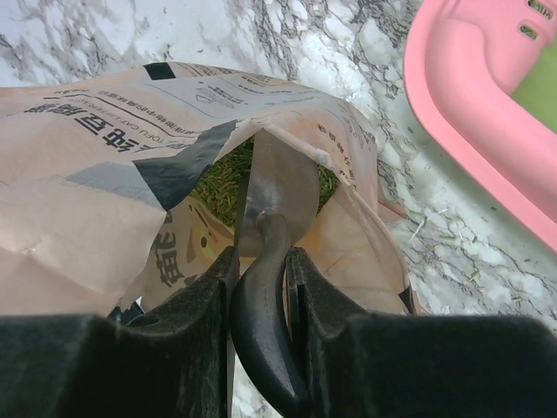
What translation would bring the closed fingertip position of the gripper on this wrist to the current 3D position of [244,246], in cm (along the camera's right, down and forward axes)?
(-0.9, -0.2, 0.6)

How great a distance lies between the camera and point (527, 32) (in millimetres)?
189

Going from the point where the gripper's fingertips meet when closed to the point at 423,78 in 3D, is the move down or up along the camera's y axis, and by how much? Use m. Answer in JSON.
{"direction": "up", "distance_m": 0.099}

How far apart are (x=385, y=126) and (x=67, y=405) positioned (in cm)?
30.3

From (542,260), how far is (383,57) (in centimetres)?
21.6

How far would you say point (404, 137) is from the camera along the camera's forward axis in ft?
0.965

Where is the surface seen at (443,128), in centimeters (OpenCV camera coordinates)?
(10.1, -5.1, 21.1)

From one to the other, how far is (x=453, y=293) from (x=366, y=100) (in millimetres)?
187

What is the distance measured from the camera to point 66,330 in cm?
3.3

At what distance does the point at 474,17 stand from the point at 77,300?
23.0cm

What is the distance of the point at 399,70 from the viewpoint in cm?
28.7

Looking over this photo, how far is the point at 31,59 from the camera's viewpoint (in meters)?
0.384

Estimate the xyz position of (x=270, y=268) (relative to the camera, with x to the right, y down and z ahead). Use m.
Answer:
(-0.003, 0.020, 0.120)

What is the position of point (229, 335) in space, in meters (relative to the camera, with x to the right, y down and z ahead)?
(-0.015, 0.037, 0.102)

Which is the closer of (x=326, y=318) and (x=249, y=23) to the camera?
(x=326, y=318)

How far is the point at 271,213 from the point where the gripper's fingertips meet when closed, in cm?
2.0

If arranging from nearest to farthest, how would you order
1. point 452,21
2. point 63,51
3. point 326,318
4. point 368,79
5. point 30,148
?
1. point 326,318
2. point 30,148
3. point 452,21
4. point 368,79
5. point 63,51

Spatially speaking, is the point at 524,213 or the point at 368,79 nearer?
the point at 524,213

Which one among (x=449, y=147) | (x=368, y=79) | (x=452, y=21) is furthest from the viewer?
(x=368, y=79)

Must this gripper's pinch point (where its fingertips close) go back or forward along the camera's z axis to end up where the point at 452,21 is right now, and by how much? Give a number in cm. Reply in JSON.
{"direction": "forward", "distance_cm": 4.0}

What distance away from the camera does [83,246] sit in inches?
3.65

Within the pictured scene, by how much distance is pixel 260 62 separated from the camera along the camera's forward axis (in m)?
0.317

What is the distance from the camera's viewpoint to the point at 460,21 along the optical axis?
0.614 feet

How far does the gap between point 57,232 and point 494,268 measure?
319mm

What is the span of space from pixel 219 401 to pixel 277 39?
30.3 cm

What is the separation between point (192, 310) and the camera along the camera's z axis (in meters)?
0.081

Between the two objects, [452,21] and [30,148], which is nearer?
[30,148]
